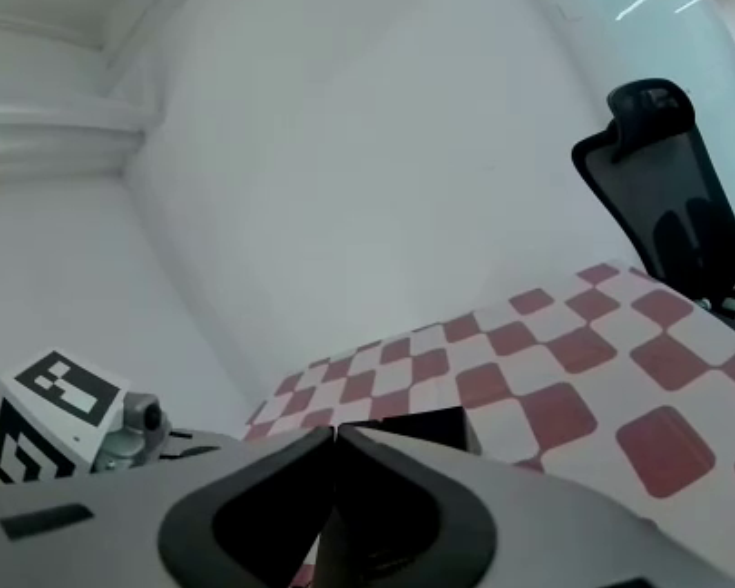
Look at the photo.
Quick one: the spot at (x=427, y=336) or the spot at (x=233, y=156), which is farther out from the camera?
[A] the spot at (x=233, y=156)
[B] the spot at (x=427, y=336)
A

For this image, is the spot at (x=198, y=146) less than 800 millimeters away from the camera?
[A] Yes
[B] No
B

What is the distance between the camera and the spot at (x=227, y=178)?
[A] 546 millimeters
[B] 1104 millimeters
B

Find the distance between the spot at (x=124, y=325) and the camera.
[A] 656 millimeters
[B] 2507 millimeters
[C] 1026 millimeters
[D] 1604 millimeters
C

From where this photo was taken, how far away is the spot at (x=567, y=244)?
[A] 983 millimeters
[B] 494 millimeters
A

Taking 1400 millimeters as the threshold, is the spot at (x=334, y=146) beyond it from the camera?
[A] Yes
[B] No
B

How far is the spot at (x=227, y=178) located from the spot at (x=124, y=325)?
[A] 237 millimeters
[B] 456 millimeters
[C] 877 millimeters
C

